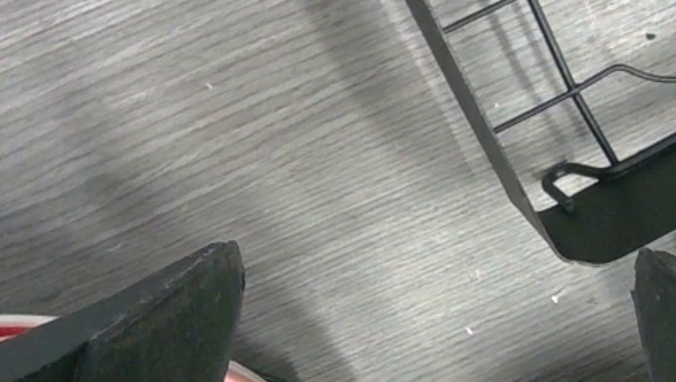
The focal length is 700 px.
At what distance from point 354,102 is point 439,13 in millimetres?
42

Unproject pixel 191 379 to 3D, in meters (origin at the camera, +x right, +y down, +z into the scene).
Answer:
(-0.024, 0.032, 0.126)

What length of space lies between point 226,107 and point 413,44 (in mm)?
66

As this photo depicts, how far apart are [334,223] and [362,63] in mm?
57

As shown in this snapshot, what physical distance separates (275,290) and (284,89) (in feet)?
0.24

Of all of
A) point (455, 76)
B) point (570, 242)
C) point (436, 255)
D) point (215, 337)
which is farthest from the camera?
point (436, 255)

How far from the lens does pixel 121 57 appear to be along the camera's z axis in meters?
0.23

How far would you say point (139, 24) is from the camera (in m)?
0.23

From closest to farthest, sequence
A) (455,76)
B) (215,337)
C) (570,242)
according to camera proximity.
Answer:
(215,337)
(570,242)
(455,76)

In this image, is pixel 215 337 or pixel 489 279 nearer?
pixel 215 337

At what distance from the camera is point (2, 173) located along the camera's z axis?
245 millimetres

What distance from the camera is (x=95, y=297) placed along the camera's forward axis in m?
0.26

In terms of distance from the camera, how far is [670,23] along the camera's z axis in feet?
0.76

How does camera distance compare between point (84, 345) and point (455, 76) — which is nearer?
point (84, 345)

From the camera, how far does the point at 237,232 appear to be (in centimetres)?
25.0

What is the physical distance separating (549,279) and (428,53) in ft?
0.32

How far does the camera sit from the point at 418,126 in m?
0.24

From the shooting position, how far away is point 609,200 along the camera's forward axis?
0.686 ft

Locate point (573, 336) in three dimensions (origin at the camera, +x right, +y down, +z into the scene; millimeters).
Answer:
(91, 57, 262)

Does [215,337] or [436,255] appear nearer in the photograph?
[215,337]

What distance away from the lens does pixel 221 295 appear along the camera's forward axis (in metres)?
0.14

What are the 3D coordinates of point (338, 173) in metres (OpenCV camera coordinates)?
(0.001, -0.006, 0.245)

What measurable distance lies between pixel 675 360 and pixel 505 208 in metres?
0.14
